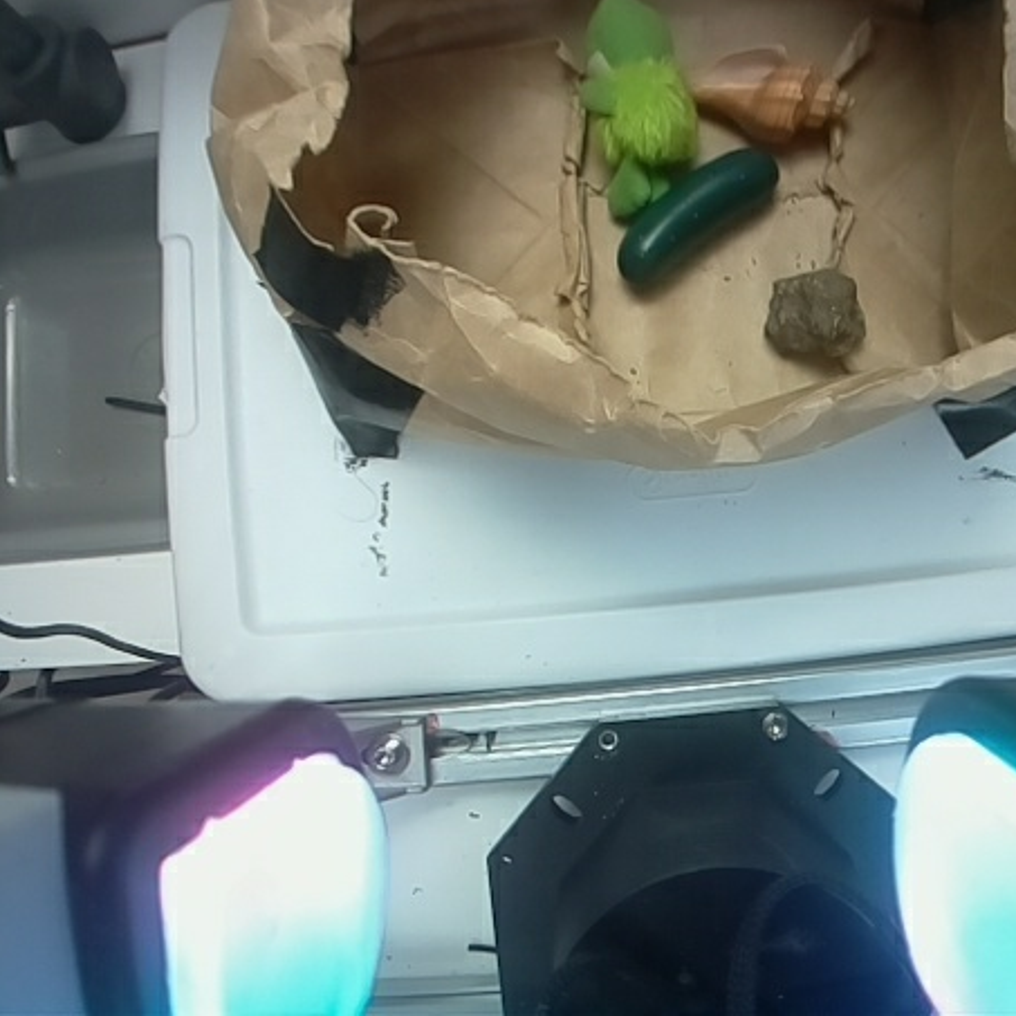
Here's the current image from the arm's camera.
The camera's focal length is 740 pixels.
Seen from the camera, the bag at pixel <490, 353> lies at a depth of 16.1 centimetres.
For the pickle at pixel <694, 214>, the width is 2.3 centimetres.
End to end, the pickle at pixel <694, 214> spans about 7.3 centimetres.
